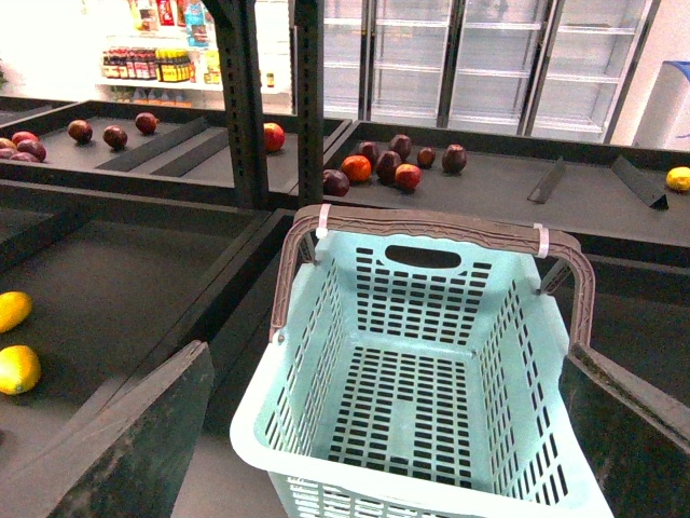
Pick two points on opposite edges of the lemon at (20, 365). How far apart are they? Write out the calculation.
Actual span ~ 6.8 cm
Edge pixels: (20, 345), (20, 393)
Span in pixels = 393 - 345 = 48 px
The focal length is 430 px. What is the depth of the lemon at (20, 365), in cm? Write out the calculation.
Distance from the camera = focal length * actual span / span in pixels = 430 * 6.8 / 48 = 60.9 cm
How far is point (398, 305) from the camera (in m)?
0.647
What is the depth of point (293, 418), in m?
0.434
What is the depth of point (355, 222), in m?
0.400
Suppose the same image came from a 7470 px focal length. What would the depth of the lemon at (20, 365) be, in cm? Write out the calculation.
Distance from the camera = focal length * actual span / span in pixels = 7470 * 6.8 / 48 = 1058.2 cm
